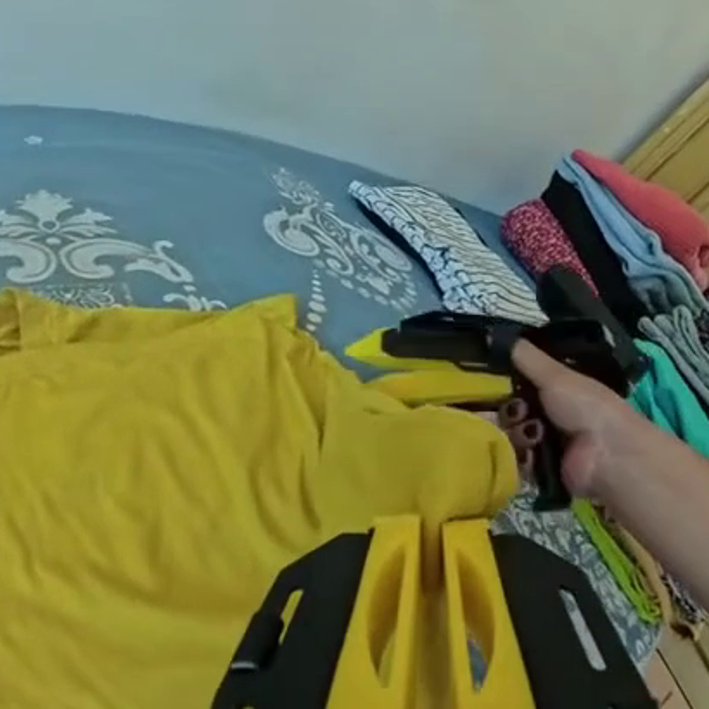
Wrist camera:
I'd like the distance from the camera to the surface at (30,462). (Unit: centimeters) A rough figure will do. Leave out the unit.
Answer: 25
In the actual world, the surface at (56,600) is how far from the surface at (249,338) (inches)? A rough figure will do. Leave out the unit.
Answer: 10
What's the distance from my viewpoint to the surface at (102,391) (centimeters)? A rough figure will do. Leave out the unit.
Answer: 30
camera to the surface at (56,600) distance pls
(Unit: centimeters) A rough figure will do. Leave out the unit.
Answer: 20
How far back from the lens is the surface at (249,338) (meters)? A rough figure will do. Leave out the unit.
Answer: 0.40
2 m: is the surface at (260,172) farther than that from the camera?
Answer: no
